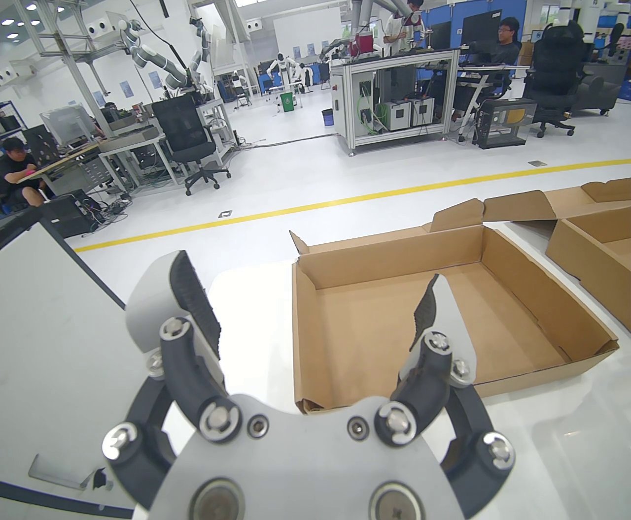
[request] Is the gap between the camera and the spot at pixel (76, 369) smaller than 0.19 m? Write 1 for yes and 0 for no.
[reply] 0
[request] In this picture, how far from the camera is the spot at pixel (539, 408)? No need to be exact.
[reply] 0.2 m
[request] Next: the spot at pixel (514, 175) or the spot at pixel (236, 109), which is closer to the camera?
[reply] the spot at pixel (514, 175)
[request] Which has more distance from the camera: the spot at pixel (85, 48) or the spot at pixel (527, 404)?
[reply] the spot at pixel (85, 48)
